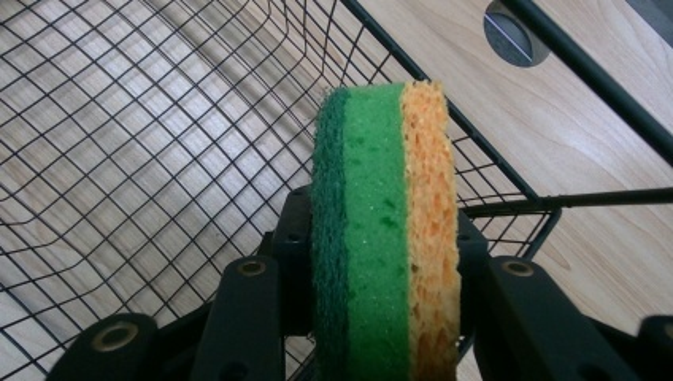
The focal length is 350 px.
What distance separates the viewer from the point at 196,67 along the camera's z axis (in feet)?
0.559

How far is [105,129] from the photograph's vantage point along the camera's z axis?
0.158 meters

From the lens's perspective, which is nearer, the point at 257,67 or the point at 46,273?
the point at 46,273

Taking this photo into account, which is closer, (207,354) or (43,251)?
(207,354)

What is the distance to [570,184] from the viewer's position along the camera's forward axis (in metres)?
0.206

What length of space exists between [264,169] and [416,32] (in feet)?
0.392

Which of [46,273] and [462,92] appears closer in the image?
[46,273]

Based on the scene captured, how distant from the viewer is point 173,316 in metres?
0.152

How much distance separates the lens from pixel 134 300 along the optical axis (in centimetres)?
14.9

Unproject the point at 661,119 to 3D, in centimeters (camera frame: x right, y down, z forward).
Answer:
(21.6, -4.7, 22.8)

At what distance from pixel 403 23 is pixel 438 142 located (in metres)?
0.162

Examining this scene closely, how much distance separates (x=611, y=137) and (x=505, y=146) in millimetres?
79

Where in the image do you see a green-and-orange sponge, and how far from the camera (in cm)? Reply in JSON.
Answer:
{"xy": [386, 230], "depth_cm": 6.1}

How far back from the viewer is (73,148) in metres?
0.154

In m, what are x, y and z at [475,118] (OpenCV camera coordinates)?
(0.081, -0.042, 0.199)

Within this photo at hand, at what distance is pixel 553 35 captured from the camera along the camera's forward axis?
6.5cm

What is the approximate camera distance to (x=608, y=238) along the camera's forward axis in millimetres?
206

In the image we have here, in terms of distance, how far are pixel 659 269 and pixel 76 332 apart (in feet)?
1.033
